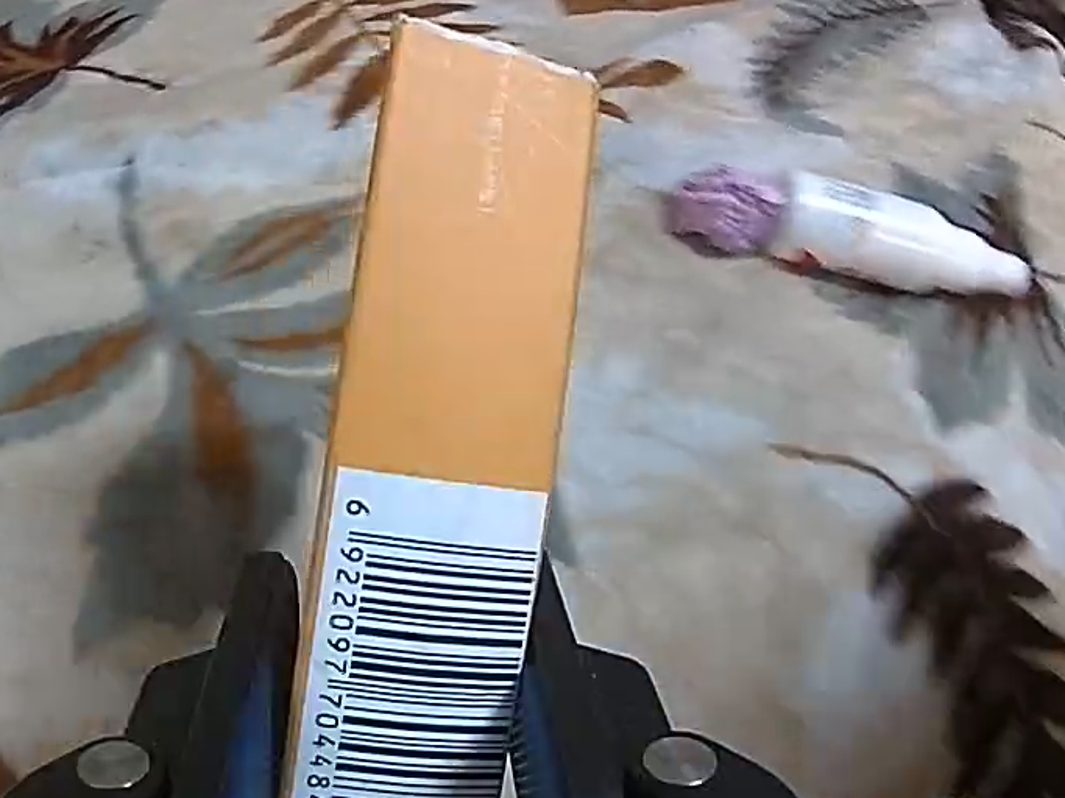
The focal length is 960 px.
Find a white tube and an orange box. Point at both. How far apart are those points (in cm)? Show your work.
White tube: pixel (866, 233), depth ≈ 27.7 cm
Orange box: pixel (442, 451), depth ≈ 9.5 cm
Difference in the image plane ≈ 15.0 cm
Depth difference = 27.7 − 9.5 = 18.2 cm
Straight-line distance = √(difference in the image plane² + depth difference²) = √(15.0² + 18.2²) = 23.6 cm
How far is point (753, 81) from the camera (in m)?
0.379
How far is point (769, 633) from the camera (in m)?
0.187
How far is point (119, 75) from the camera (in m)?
0.325
